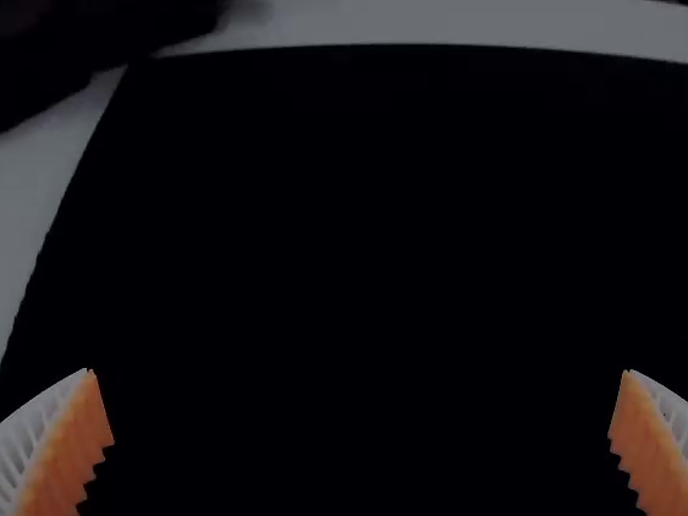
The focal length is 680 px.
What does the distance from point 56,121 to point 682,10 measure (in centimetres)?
95.3

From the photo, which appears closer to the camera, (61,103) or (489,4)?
(61,103)

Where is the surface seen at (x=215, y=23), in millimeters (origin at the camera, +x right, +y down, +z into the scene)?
(-162, -294, 783)

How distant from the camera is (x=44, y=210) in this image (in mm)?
533

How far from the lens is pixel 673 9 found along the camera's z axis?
0.921 m

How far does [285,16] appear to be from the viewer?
0.812 meters

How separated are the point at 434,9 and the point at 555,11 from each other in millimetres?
178

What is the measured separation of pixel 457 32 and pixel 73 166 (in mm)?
471

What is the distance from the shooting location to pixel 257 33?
0.774m

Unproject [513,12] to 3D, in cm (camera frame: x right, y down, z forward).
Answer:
(22.5, -33.2, 82.6)

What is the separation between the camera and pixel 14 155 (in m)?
0.603

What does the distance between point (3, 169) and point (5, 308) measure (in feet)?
0.678

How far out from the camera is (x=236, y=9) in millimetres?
843

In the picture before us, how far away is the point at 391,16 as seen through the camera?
2.640 ft

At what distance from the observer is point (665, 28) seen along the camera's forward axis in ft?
2.740

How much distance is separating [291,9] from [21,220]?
1.563 feet

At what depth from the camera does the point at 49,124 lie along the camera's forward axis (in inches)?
25.40

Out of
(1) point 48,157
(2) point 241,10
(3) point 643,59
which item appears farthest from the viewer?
(2) point 241,10

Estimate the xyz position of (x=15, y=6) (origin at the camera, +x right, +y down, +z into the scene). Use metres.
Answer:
(-0.345, -0.264, 0.568)

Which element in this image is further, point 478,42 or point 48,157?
point 478,42

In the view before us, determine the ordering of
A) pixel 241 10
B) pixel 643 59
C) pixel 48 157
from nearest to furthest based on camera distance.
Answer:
pixel 48 157, pixel 643 59, pixel 241 10

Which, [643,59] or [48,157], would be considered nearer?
[48,157]

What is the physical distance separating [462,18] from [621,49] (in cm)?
21.0
